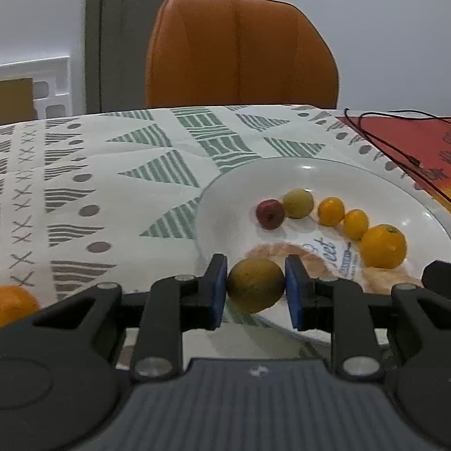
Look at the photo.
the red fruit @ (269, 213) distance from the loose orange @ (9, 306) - 20 centimetres.
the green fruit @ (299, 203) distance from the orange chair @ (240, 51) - 56 centimetres.
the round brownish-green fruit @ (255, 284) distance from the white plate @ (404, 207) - 22 centimetres.
